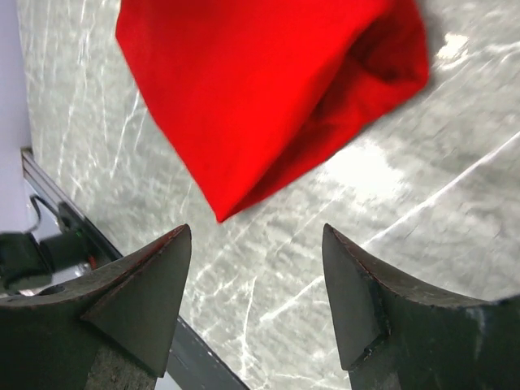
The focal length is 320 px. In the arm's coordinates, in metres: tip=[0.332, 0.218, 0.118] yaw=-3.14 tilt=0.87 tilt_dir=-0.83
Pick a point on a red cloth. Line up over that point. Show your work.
Red cloth: at (257, 87)
Where the gripper would land: (352, 188)
Gap right in the picture ≈ -0.070 m
Gap up in the picture ≈ 0.070 m
Picture right, in the arm's axes = (cos(yaw), sin(yaw)) = (cos(-3.14), sin(-3.14)) = (-1.000, -0.002)
Picture up, in the arm's axes = (-sin(yaw), cos(yaw)) = (0.002, -1.000)
Move = gap right × picture right + gap up × picture up = -0.070 × (-1.000, -0.002) + 0.070 × (0.002, -1.000) = (0.070, -0.070) m
Target = tip + move = (0.332, 0.218) + (0.070, -0.070) = (0.402, 0.148) m
Length of the move = √(0.070² + (-0.070)²) = 0.099 m
Lined up before the move (within 0.02 m)? 0.099 ≥ 0.02, so no
